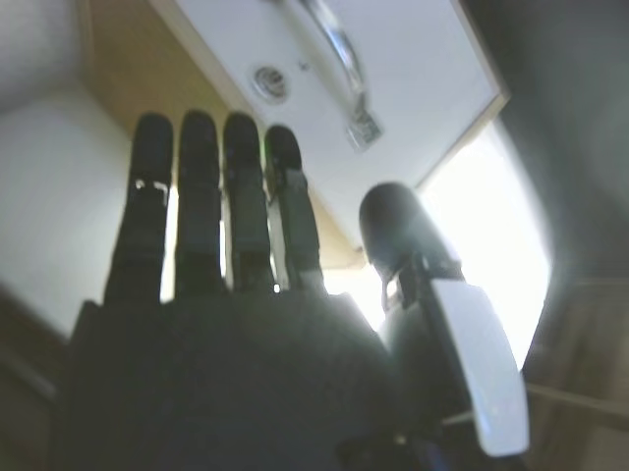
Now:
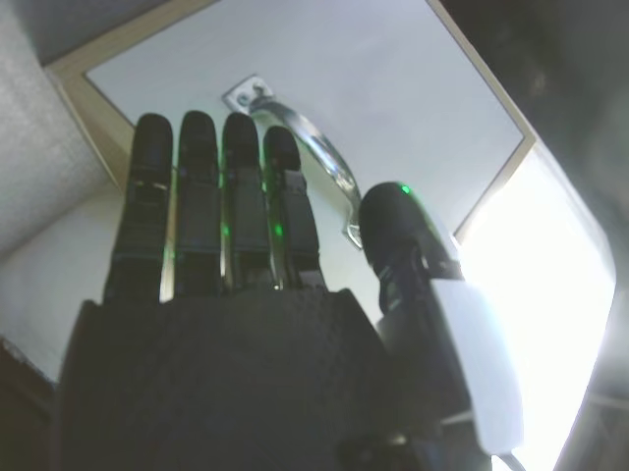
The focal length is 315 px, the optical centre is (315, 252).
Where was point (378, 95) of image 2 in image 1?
[384, 18]
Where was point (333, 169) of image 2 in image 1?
[349, 59]
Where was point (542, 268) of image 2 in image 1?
[492, 240]
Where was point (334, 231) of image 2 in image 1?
[336, 130]
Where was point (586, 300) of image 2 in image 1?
[526, 275]
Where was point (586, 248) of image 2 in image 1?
[529, 230]
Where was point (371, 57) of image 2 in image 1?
out of view
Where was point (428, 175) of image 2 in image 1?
[422, 102]
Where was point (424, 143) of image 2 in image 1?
[420, 73]
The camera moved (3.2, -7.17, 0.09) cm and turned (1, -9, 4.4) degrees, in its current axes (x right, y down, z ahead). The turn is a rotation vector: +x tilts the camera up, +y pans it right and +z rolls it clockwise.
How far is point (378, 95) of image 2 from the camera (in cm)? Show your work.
Match in image 1: (384, 18)
Lens distortion: too large to triangulate
Estimated depth: about 24.3 cm
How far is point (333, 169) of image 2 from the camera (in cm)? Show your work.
Match in image 1: (349, 59)
Lens distortion: small
Without the rotation = (349, 59) rotated by (-1, 9, -4.4) degrees = (384, 58)
Shift in y = 58 - 169 = -111 px
Pixels from centre = 58 - 252 = -194 px
Depth = (focal length * move down - pixels from centre * move ahead) / shift = (315 * (-7.17) - (-194) * 0.09) / (-111) = (-2258.55 - (-17.46)) / (-111) = -2241.09 / (-111) = 20.2 cm
